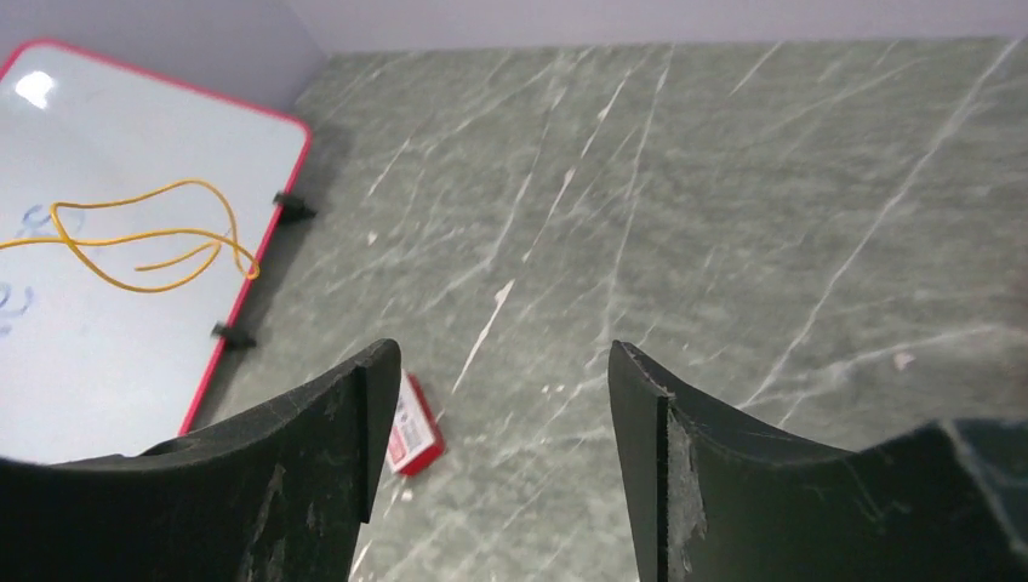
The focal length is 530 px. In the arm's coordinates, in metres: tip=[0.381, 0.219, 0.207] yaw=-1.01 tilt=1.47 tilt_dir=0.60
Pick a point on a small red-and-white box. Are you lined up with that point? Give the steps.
Small red-and-white box: pixel (416, 437)
Where the gripper would land, going straight down: (649, 501)
Offset right in the image ≈ -0.153 m
Offset up in the image ≈ 0.052 m
Image right, in the arm's axes = (cos(yaw), sin(yaw)) = (cos(-1.01), sin(-1.01)) = (0.532, -0.847)
Image up, in the arm's axes = (-sin(yaw), cos(yaw)) = (0.847, 0.532)
Move = offset right * image right + offset up * image up = -0.153 * (0.532, -0.847) + 0.052 * (0.847, 0.532) = (-0.037, 0.157) m
Goal = tip + move = (0.381, 0.219) + (-0.037, 0.157) = (0.344, 0.376) m
Length of the move = sqrt((-0.037)^2 + 0.157^2) = 0.161 m
Lined up (within 0.02 m)? 0.161 >= 0.02, so no
